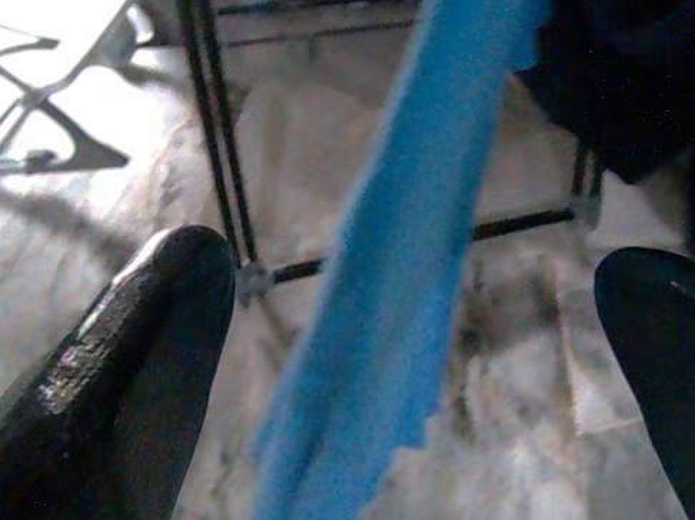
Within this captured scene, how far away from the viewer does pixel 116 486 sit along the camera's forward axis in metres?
0.065

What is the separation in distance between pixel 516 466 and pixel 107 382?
0.724 m

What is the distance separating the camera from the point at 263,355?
0.790 m

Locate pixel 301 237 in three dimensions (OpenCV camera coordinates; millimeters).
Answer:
(-73, -35, 904)

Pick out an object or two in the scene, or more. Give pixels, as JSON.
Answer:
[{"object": "blue cloth", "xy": [405, 252]}]

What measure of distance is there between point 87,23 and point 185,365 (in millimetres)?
1020

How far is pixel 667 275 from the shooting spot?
79mm

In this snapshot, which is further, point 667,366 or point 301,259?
point 301,259

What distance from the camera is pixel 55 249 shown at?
0.880 metres

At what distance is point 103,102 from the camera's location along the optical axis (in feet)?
3.515

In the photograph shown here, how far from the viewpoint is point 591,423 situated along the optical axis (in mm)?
741

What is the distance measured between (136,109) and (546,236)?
29.93 inches

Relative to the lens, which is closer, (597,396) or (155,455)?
(155,455)

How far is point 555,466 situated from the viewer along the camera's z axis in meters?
0.706

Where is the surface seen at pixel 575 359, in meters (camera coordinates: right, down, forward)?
(0.317, 0.139, 0.795)

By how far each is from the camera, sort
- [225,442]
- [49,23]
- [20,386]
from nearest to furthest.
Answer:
[20,386]
[225,442]
[49,23]

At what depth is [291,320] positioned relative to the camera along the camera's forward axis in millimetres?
820

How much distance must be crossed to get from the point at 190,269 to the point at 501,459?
70.5cm
